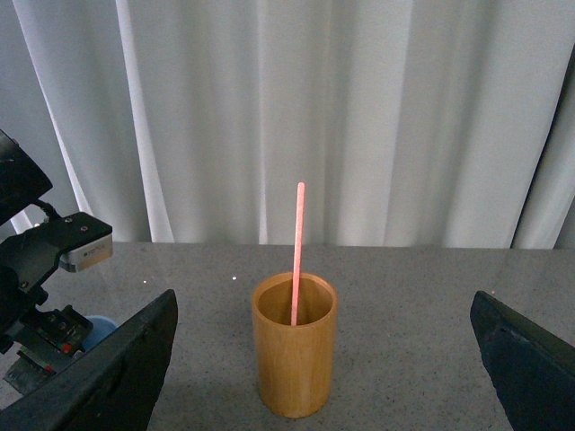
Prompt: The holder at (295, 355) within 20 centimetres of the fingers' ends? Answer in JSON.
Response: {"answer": false}

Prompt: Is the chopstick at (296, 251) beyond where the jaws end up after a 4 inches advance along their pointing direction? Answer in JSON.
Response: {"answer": true}

